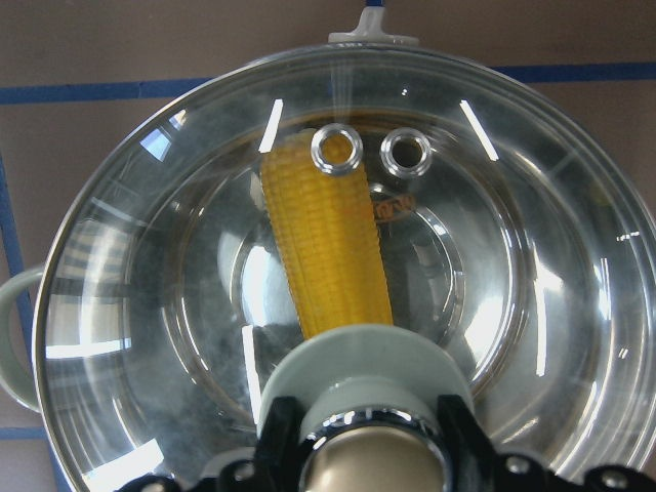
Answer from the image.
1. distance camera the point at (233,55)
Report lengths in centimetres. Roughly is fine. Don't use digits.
Twenty-eight centimetres
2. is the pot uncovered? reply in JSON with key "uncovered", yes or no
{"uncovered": "no"}
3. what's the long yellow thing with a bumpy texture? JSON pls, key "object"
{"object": "corn"}
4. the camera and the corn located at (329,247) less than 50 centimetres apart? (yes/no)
Yes
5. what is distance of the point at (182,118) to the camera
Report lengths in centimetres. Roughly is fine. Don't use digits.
Seventeen centimetres
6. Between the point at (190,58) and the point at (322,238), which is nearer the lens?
The point at (322,238)
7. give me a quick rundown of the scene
A shiny metal pot with a clear lid sits on a brown surface marked with blue lines. A piece of yellow corn can be seen inside through the lid. Part of the gripper is at the bottom of the view, over the lid's knob.
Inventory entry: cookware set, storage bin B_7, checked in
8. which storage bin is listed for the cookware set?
B_7
